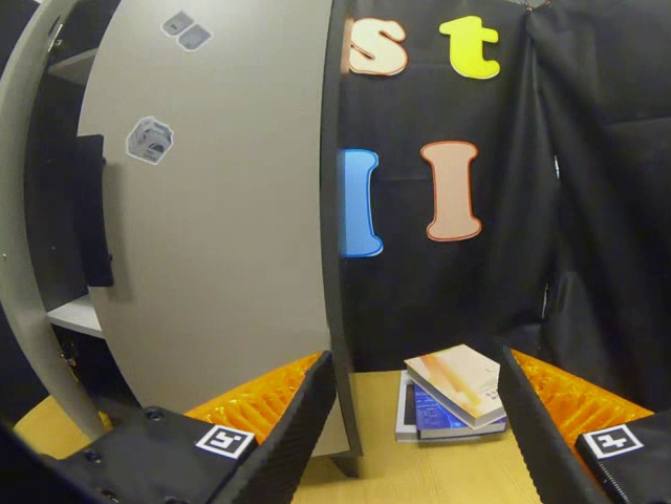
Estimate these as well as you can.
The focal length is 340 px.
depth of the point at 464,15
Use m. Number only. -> 0.809
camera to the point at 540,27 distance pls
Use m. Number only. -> 0.724
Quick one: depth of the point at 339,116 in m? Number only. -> 0.316
